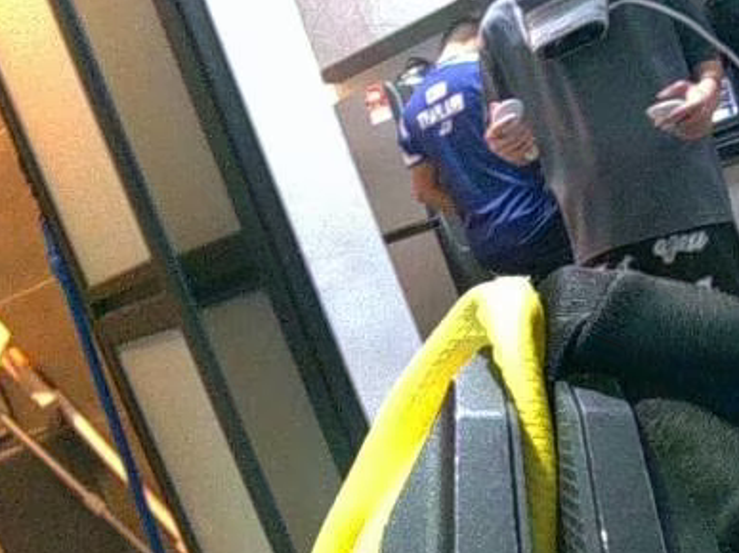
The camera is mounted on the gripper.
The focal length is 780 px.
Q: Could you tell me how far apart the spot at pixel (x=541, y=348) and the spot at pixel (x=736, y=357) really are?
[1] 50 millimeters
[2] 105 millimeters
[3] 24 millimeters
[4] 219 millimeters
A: 3
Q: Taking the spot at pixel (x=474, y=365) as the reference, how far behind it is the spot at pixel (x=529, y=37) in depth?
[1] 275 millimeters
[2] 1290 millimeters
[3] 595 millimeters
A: 2
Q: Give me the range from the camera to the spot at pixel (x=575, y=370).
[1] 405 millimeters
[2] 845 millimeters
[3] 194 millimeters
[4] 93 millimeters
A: 4
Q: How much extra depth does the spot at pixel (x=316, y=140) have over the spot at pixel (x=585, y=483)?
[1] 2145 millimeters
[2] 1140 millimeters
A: 2
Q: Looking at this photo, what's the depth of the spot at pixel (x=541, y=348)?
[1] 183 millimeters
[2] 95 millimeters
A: 2
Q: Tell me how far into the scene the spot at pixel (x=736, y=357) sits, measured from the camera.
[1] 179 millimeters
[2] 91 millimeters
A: 2
